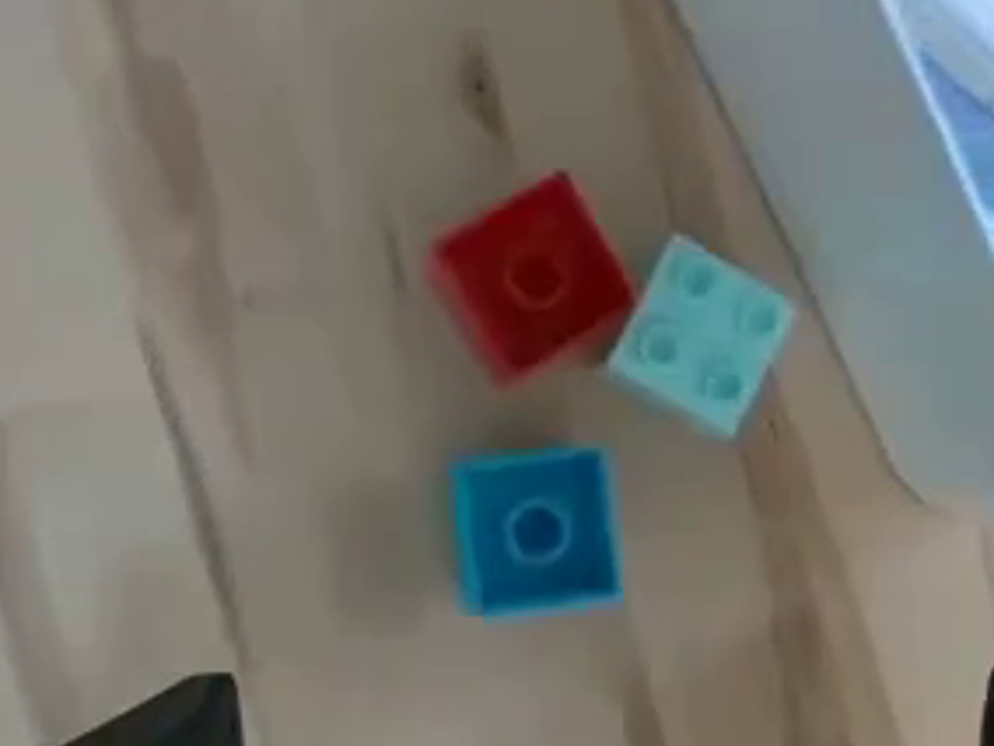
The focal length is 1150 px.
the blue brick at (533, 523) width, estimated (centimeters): 3.1
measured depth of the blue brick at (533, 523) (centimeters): 23.7
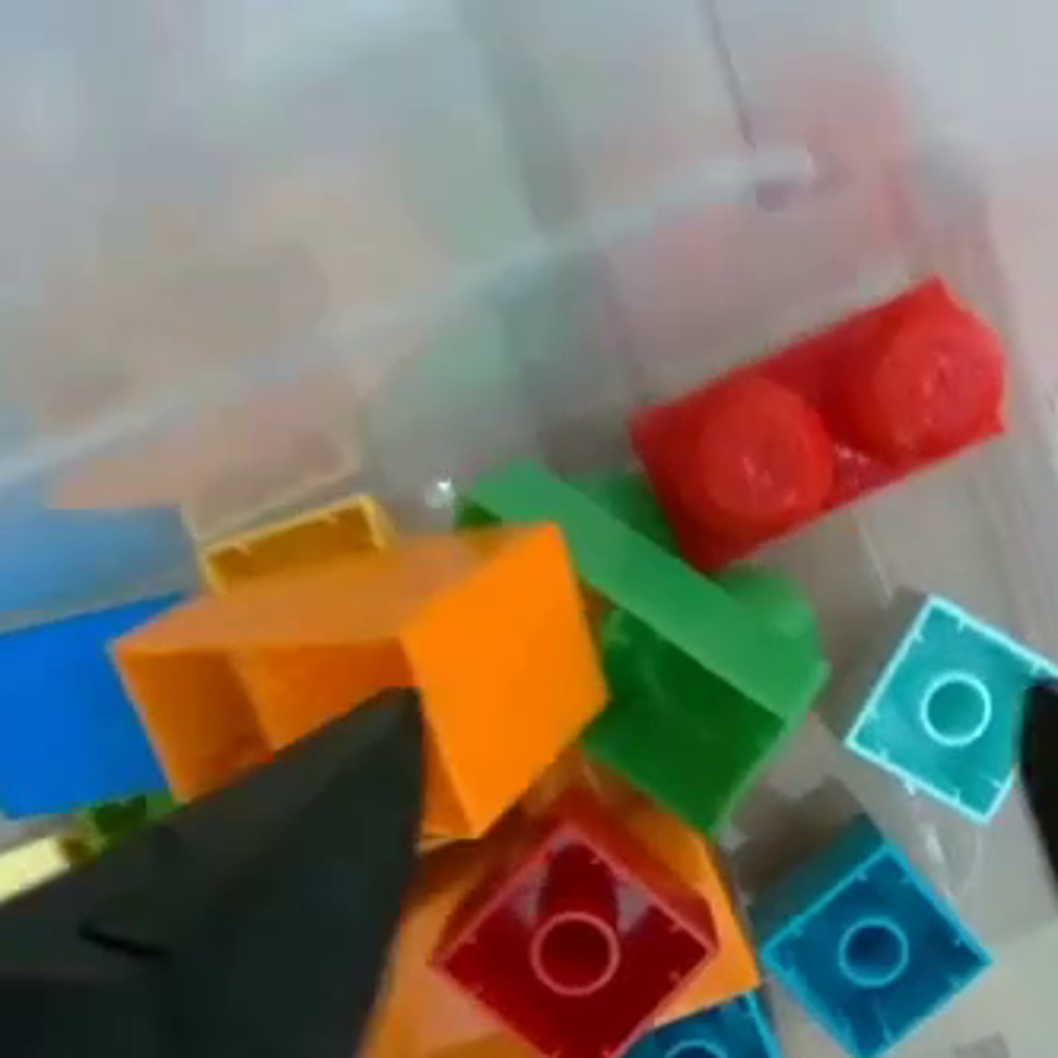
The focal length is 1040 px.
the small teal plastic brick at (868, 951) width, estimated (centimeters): 3.6
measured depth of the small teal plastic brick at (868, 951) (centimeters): 20.0
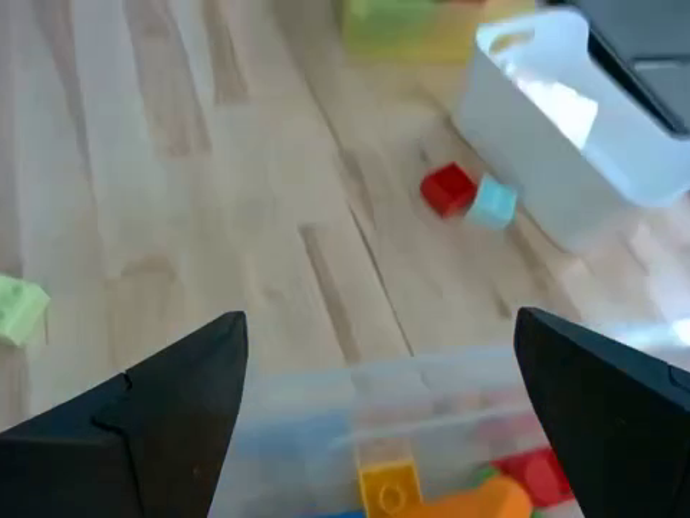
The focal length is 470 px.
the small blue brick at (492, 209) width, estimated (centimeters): 3.3
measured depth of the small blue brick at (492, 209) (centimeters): 36.5
